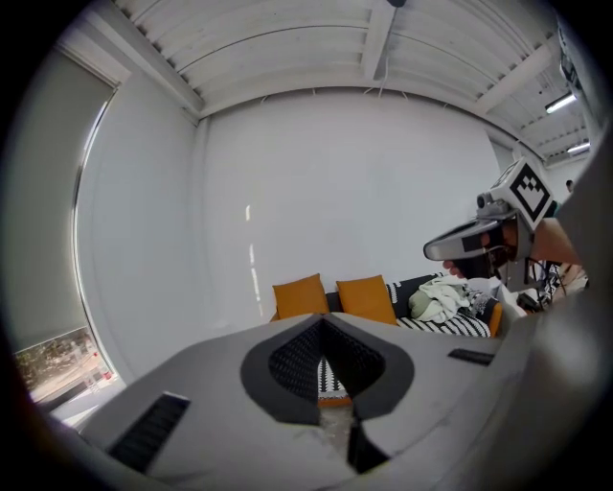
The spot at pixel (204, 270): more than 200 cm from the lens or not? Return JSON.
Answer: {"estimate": false}
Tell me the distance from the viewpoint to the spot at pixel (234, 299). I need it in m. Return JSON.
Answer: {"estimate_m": 1.212}
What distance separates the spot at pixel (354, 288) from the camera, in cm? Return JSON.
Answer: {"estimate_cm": 107.8}
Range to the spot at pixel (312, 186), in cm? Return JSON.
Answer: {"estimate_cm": 118.4}
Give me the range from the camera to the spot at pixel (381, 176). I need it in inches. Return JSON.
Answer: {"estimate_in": 45.5}
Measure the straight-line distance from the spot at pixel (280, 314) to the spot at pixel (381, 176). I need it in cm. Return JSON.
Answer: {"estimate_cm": 142.4}
